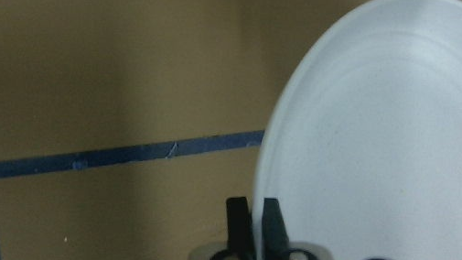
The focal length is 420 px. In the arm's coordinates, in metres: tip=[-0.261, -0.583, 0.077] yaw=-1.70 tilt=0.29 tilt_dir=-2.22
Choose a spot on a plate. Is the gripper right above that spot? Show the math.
Plate: pixel (383, 158)
Spot straight below the gripper: (200, 134)
Offset right in the picture ≈ 0.074 m
Offset up in the picture ≈ 0.004 m
Picture right, in the arm's axes = (cos(yaw), sin(yaw)) = (cos(-1.70), sin(-1.70)) = (-0.129, -0.992)
Picture up, in the arm's axes = (-sin(yaw), cos(yaw)) = (0.992, -0.129)
Move = offset right × picture right + offset up × picture up = 0.074 × (-0.129, -0.992) + 0.004 × (0.992, -0.129) = (-0.006, -0.074) m
Goal = tip + move = (-0.261, -0.583) + (-0.006, -0.074) = (-0.267, -0.657) m
Distance to move = √((-0.006)² + (-0.074)²) = 0.074 m
Lined up (within 0.02 m)? 0.074 ≥ 0.02, so no
